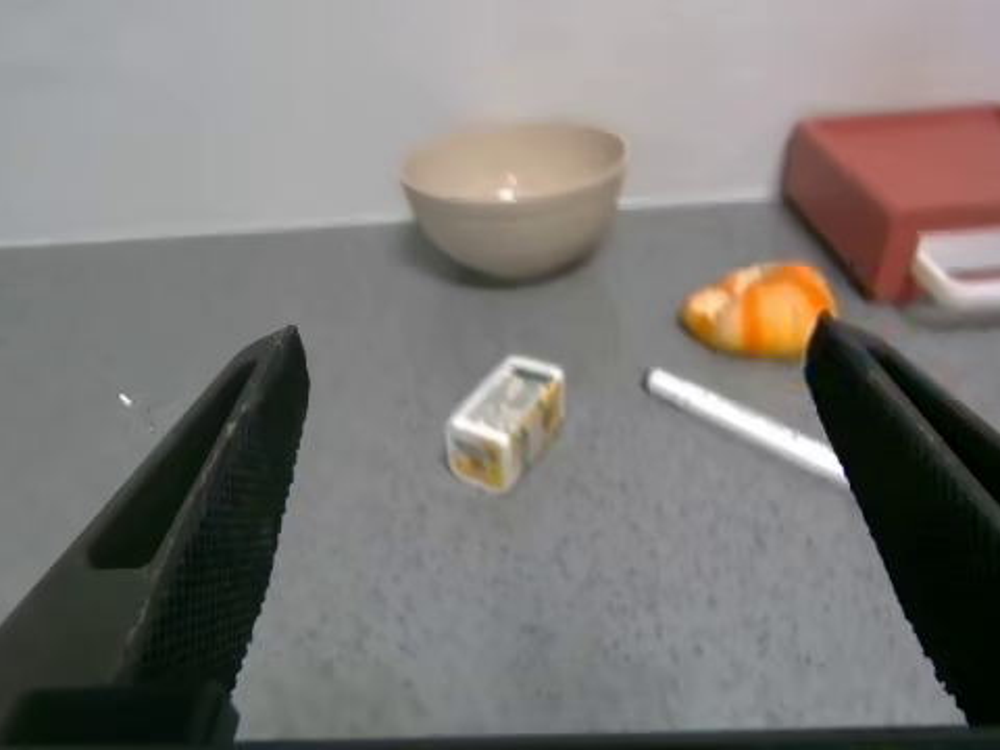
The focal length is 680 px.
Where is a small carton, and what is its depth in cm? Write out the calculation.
Location: (507, 423)
Endpoints: (458, 476), (558, 366)
Size in the image = √((558 - 458)² + (476 - 366)²) = 149 px
Actual size ≈ 9.0 cm
Distance = focal length · actual size / size in the image = 680 · 9.0 / 149 = 41.1 cm
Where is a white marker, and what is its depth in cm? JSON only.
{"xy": [746, 423], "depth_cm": 40.8}
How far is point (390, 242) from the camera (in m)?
0.68
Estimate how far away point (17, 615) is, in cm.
6.7
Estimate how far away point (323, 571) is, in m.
0.36
